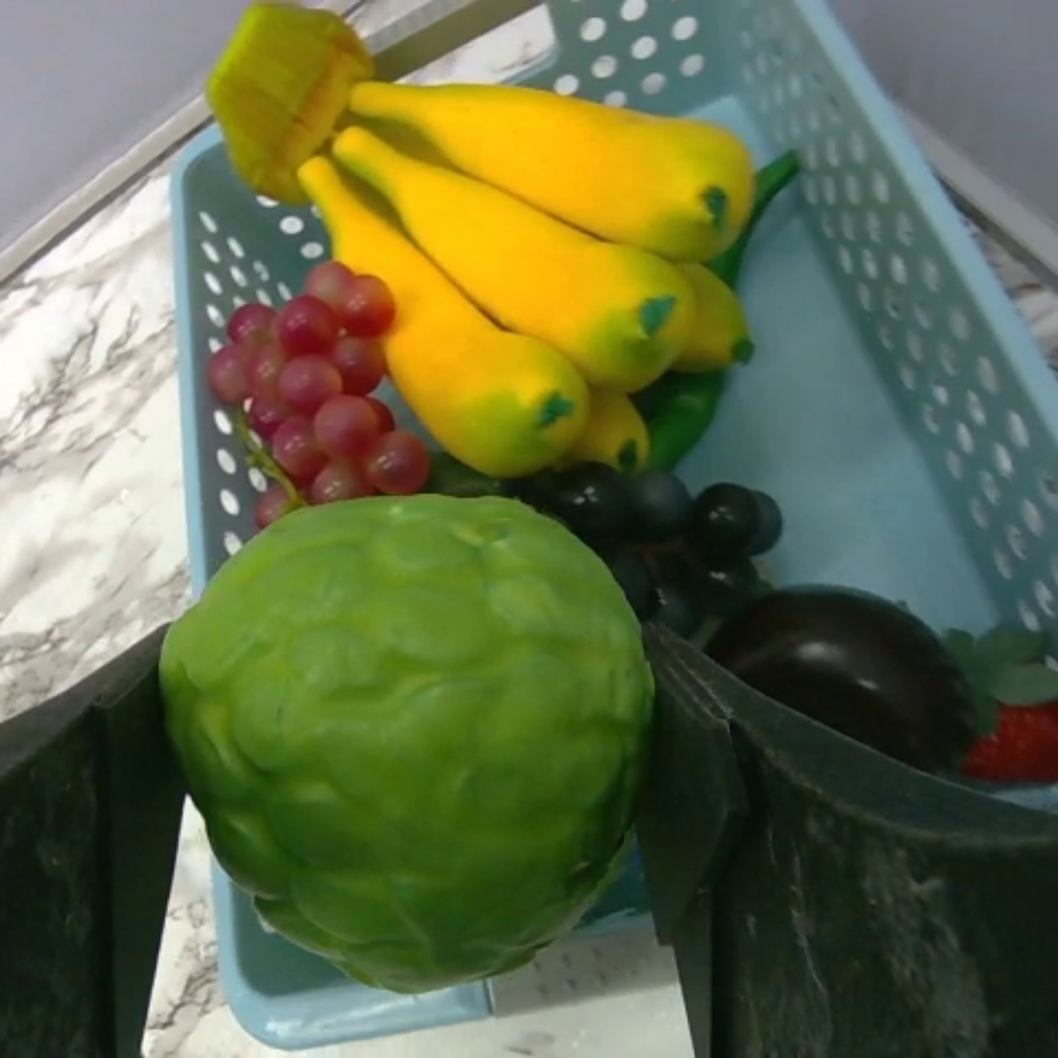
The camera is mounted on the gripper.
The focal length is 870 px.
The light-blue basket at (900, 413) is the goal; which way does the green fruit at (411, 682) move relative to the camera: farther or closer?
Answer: Farther
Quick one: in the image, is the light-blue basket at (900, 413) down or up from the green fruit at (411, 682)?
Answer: Up
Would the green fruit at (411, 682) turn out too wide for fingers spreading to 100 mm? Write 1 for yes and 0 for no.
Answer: 0
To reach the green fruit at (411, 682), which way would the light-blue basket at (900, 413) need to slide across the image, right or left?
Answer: Left
